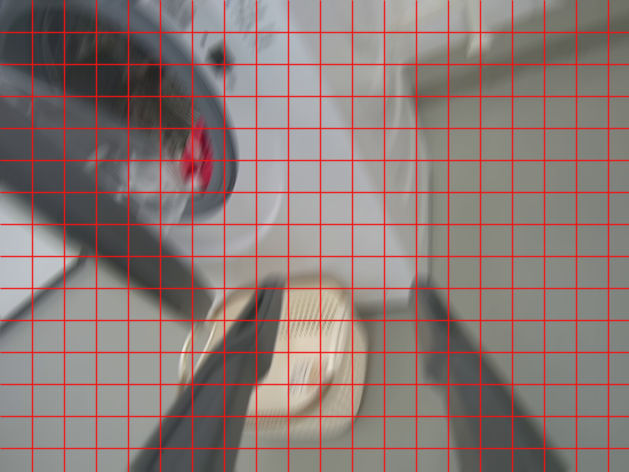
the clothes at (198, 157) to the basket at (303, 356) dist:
39 centimeters
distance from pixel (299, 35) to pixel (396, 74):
39 centimeters
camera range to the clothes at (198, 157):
52 centimeters
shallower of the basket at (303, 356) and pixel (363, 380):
pixel (363, 380)
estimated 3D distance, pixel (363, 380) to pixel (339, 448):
10 centimeters
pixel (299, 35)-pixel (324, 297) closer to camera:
pixel (299, 35)
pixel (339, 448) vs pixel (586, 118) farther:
pixel (586, 118)
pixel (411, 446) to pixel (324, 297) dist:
25 centimeters
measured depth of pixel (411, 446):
39 centimeters
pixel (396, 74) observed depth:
62 centimeters
